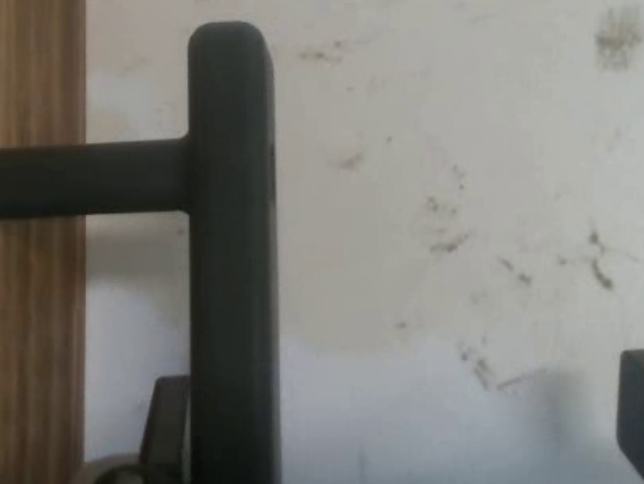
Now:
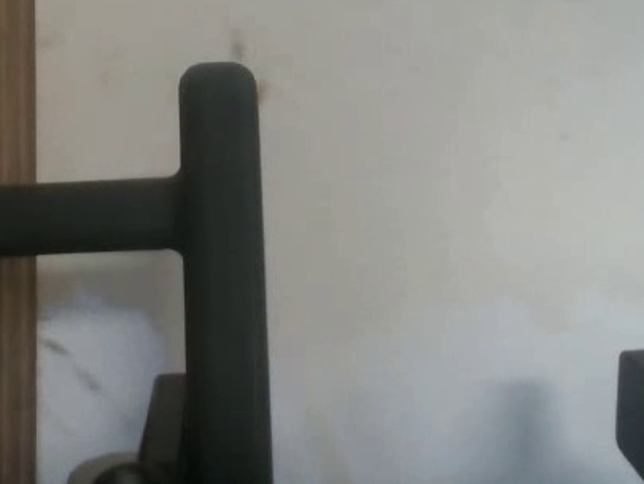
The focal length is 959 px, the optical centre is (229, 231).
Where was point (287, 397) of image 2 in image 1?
out of view
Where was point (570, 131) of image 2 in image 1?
out of view
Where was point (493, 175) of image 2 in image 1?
out of view
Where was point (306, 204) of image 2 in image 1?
out of view
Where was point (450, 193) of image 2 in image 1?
out of view
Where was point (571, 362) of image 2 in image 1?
out of view
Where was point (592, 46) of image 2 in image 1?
out of view
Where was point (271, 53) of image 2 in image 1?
out of view
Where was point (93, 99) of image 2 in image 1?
out of view
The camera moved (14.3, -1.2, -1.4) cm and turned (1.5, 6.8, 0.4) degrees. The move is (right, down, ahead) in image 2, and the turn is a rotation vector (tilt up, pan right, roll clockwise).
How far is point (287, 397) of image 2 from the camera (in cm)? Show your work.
Same point in image 1: out of view, so can't triangulate
Depth by eye ≈ 23.7 cm
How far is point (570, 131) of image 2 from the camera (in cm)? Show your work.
Same point in image 1: out of view, so can't triangulate
Depth by eye ≈ 24.1 cm
